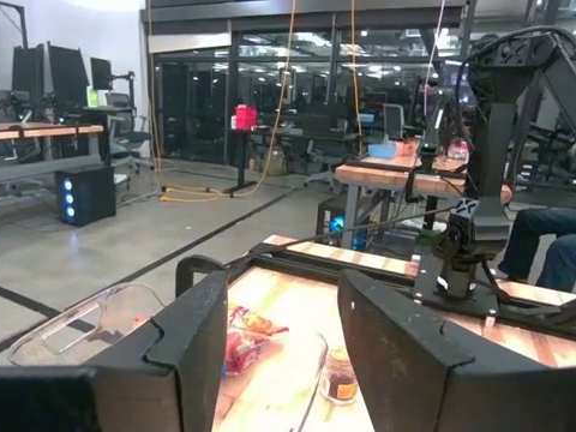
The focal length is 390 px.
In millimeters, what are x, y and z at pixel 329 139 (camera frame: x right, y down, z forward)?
(384, -726, 3766)

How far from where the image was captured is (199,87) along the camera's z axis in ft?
16.893

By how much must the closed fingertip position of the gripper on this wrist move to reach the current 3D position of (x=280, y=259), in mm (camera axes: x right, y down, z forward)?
(-18, 67, 663)

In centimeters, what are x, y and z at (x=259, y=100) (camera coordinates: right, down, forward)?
(-36.7, -146.2, 491.2)

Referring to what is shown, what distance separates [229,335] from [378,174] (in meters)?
1.507

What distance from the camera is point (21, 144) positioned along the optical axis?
3.167 meters

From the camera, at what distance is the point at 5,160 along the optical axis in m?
3.032

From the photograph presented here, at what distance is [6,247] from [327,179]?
3472 mm

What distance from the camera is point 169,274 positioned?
2561 mm

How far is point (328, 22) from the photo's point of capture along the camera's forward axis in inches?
172.96

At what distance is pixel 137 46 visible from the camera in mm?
4948

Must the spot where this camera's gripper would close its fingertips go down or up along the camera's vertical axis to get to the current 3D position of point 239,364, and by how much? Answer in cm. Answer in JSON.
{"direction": "down", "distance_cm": 15.0}

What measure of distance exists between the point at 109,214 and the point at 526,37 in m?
3.676

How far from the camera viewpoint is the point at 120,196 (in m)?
4.191

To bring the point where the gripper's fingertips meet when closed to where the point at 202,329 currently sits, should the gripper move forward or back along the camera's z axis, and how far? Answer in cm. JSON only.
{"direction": "back", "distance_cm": 4.0}

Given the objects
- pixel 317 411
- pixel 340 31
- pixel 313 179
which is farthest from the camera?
pixel 313 179

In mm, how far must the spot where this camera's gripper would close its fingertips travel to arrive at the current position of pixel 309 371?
412

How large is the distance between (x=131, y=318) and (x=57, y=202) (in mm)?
3946

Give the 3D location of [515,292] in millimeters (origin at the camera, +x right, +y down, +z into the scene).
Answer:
(395, 133, 710)

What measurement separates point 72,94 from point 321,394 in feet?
12.628

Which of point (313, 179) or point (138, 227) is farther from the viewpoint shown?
point (313, 179)

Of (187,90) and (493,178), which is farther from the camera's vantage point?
(187,90)

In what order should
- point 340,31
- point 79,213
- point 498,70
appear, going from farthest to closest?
1. point 340,31
2. point 79,213
3. point 498,70

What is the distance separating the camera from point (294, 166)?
5.044m

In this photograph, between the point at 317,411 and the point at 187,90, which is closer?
the point at 317,411

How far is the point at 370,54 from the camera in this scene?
431.3 centimetres

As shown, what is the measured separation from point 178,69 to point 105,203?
2.507m
